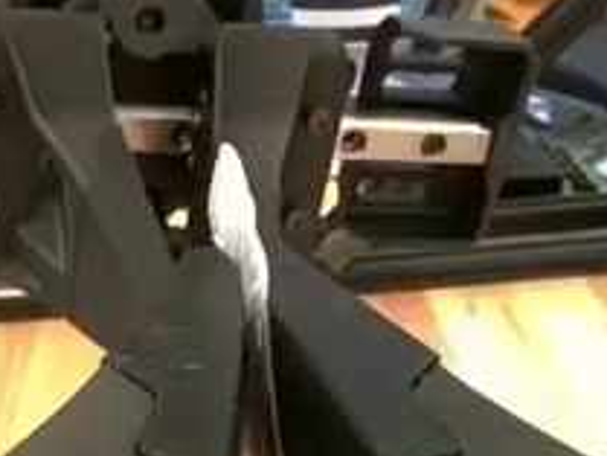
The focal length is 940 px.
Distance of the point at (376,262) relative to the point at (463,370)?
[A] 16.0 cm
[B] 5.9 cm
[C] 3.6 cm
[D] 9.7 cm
[D] 9.7 cm
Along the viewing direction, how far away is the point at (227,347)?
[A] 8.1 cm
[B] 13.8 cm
[A] 8.1 cm
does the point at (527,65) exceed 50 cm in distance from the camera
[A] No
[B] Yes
[A] No
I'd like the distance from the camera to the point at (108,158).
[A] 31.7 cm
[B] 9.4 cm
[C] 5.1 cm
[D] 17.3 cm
[D] 17.3 cm
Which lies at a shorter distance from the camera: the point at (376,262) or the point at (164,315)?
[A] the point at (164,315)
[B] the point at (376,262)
[A] the point at (164,315)
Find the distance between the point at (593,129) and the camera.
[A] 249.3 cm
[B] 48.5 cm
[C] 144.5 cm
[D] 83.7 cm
[C] 144.5 cm
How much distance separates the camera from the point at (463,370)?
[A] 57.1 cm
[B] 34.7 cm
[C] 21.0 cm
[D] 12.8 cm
[A] 57.1 cm
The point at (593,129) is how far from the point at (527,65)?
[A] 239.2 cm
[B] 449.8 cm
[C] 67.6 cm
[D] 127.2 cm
[D] 127.2 cm
